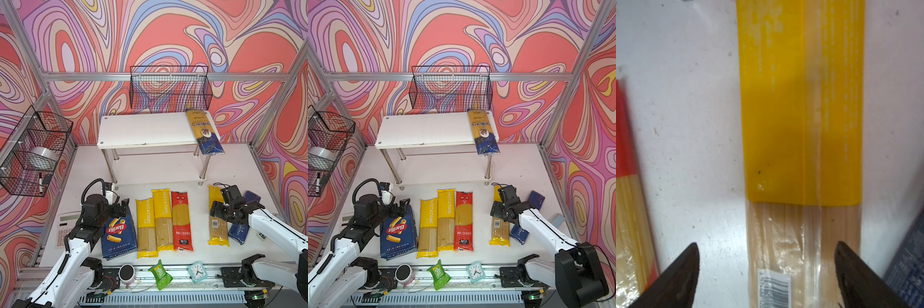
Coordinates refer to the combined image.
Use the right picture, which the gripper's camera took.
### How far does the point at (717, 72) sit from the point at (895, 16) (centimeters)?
13.3 cm

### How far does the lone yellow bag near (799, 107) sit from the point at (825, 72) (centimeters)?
2.4 cm

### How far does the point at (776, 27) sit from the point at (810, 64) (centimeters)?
3.2 cm

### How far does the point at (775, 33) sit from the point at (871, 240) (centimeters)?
15.6 cm

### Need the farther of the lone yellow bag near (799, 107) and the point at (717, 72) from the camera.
the point at (717, 72)

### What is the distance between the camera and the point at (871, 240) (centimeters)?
13.6 cm

